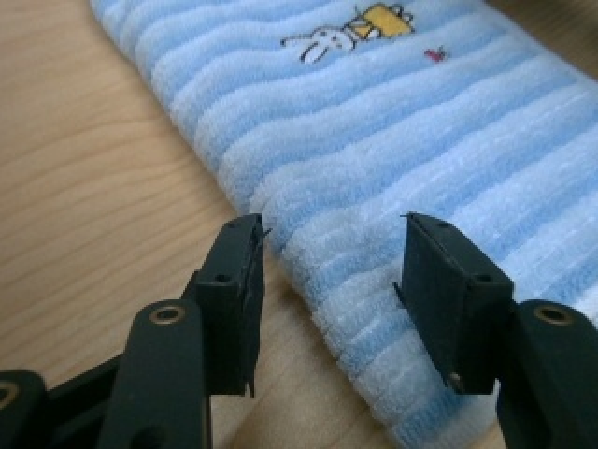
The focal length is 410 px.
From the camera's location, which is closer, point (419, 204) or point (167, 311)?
point (167, 311)

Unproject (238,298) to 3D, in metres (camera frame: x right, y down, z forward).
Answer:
(-0.011, 0.013, 0.071)

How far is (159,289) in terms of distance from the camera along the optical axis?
12.2cm

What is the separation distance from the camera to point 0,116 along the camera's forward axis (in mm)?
158

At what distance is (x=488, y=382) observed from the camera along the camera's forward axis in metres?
0.075

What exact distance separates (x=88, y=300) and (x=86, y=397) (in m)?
0.063

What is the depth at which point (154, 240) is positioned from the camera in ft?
0.429

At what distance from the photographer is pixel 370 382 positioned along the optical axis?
100 mm

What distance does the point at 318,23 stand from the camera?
6.66 inches

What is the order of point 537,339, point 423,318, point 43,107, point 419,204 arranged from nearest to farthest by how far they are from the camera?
point 537,339 < point 423,318 < point 419,204 < point 43,107

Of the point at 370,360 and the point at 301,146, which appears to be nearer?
the point at 370,360

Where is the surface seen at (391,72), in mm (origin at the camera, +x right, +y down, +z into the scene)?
(35, -58, 155)

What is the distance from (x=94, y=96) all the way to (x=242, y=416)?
0.138m

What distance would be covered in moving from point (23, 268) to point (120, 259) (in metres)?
0.030

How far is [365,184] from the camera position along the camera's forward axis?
4.98 inches

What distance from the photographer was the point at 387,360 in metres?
0.096

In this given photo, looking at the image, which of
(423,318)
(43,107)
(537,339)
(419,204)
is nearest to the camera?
(537,339)

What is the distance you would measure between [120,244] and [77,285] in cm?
1.7

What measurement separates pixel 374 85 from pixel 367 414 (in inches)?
4.35

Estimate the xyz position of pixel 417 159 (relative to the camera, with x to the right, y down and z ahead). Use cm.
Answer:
(3.9, -2.1, 13.4)

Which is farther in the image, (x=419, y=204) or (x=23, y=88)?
(x=23, y=88)

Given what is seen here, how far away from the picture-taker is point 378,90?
0.148 meters

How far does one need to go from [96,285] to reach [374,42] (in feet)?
0.450
